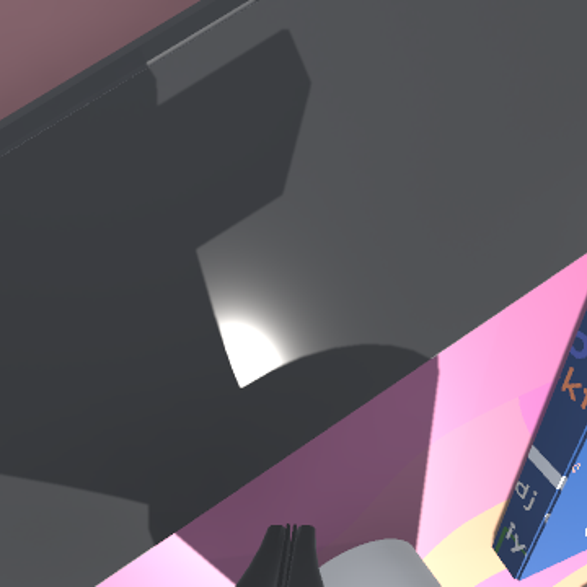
How far apart sideways are the gripper tips and the phone at (204, 268), and in what direction? A rough figure will do. Tell me briefly. Answer: From here, 9 mm left.
How far is the fingertip position from the surface at (462, 560)? A rough figure will do. Tell me briefly. Answer: I estimate 99 mm.
According to the camera on the gripper, do we move up or down to point at the phone at (204, 268)? Tell me briefly. Answer: Head up to aim at the phone at (204, 268).
Please tell me the depth of the phone at (204, 268) as seen from the camera. A rough figure will do. Tell me briefly. Answer: The depth is 76 mm.
